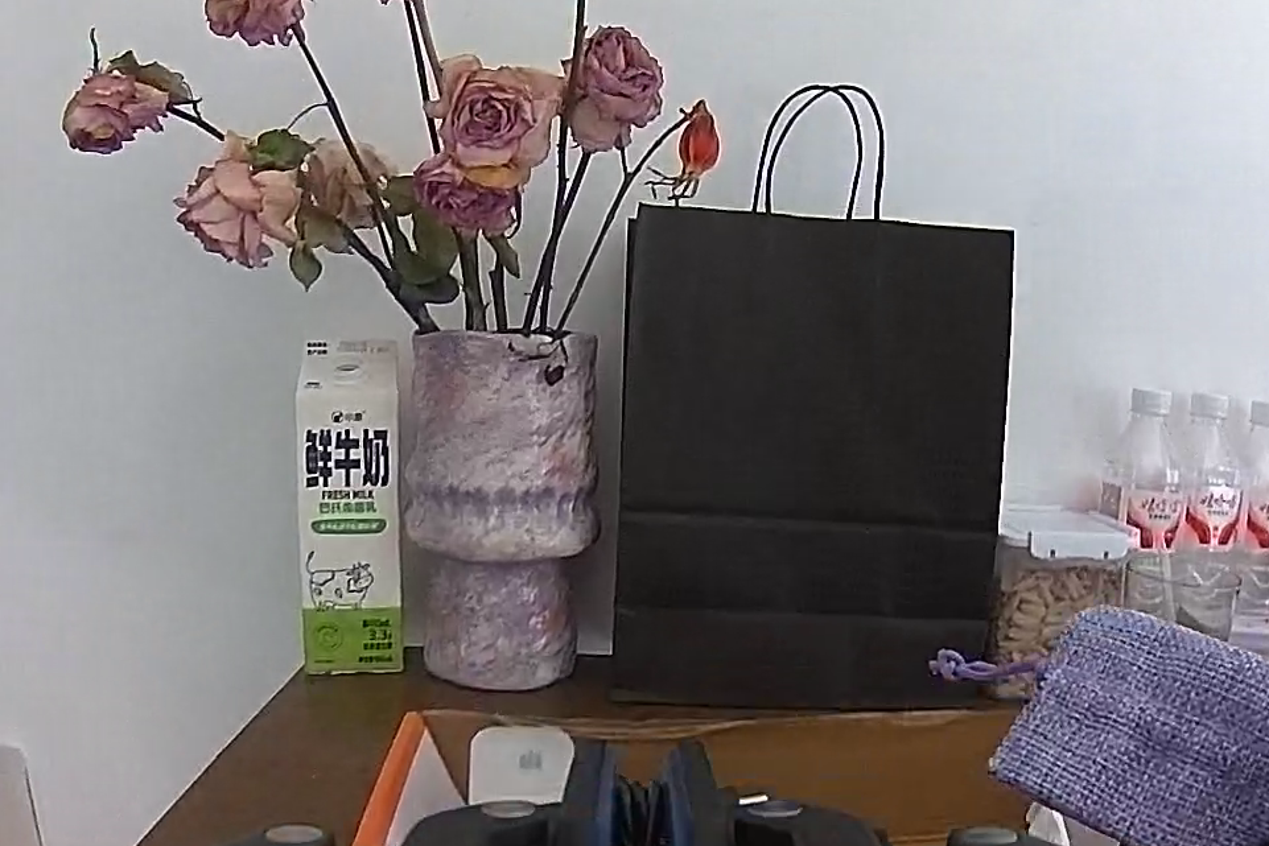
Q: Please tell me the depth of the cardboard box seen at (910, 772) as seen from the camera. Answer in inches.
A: 18.2 in.
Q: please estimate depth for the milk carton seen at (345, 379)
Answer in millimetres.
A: 653 mm.
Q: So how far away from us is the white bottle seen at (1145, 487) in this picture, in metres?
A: 0.701 m.
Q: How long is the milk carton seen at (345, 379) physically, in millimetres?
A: 235 mm.
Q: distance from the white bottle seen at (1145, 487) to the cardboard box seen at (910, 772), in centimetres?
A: 38.3 cm.
